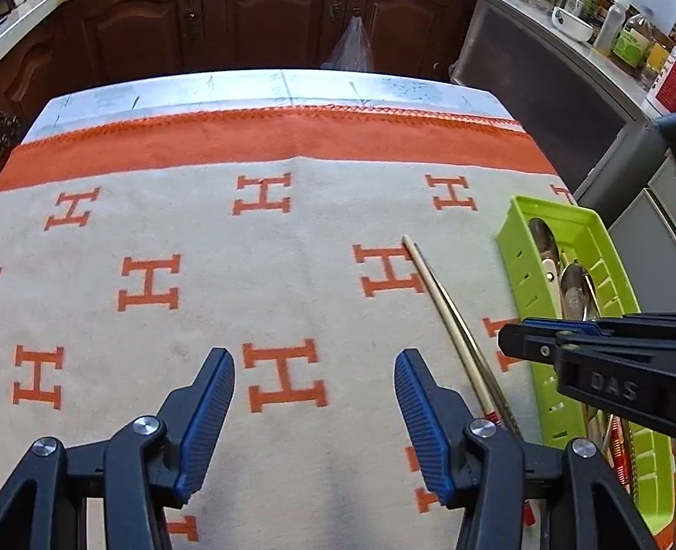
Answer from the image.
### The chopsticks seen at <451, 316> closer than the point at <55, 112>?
yes

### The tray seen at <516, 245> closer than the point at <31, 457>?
no

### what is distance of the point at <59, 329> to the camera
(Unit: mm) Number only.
196

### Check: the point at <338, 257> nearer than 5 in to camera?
no

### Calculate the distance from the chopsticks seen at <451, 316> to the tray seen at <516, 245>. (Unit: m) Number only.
0.084

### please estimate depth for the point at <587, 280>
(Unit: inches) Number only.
10.4

